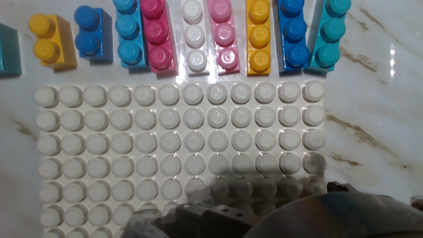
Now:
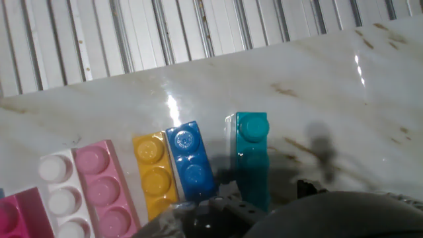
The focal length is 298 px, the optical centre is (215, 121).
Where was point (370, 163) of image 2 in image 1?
out of view
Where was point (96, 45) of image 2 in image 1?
out of view
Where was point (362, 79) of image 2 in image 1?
out of view
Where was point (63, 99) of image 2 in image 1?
out of view
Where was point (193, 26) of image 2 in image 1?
out of view
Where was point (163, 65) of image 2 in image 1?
out of view
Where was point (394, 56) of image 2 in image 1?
out of view
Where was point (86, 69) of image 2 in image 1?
out of view
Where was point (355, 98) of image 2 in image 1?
out of view
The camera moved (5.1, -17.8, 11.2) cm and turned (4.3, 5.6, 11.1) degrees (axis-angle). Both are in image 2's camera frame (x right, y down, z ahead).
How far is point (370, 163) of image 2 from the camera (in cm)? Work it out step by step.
Match in image 1: out of view, so can't triangulate
Depth by eye ≈ 34.5 cm
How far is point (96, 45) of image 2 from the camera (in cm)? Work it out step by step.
Match in image 1: out of view, so can't triangulate
Depth by eye ≈ 32.9 cm
